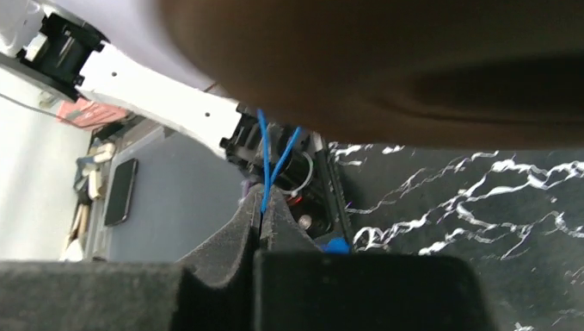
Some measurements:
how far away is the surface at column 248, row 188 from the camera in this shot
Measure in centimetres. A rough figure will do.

~60 cm.

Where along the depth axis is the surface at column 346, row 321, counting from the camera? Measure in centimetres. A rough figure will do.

~3 cm.

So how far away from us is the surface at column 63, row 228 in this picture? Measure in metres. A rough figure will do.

~2.18 m.

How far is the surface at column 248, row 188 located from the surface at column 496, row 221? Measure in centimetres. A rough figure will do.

~35 cm.

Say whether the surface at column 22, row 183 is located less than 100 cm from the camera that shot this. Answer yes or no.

No.

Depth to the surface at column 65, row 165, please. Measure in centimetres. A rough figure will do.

~236 cm.

